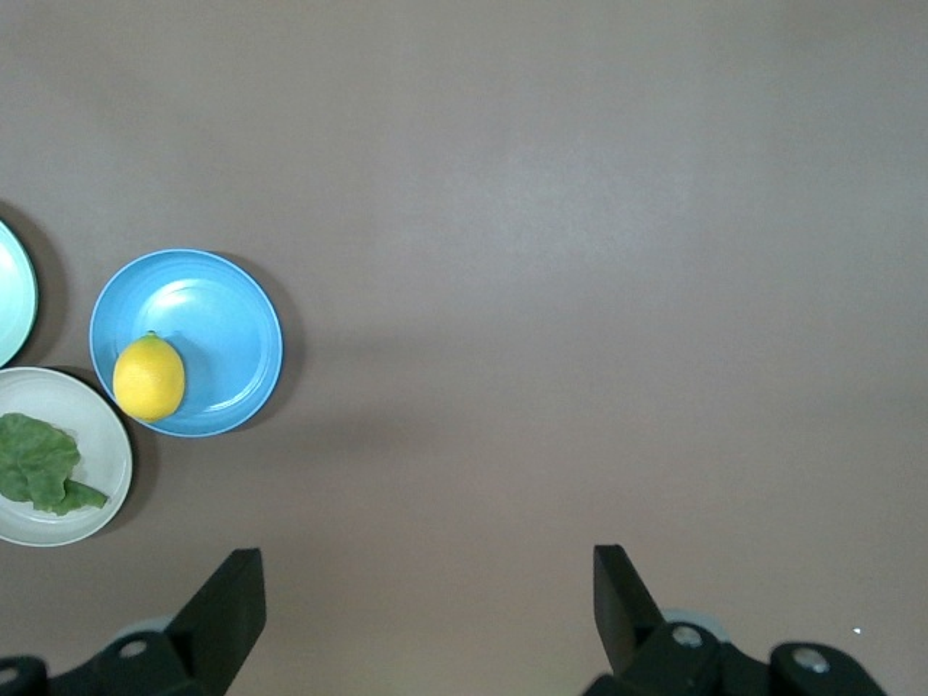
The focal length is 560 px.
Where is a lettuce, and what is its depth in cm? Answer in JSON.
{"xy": [36, 463], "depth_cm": 60.2}
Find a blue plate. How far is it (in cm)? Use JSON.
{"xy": [218, 312], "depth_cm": 60.1}
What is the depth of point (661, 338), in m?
0.623
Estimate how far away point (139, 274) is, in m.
0.586
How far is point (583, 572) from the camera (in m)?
0.658
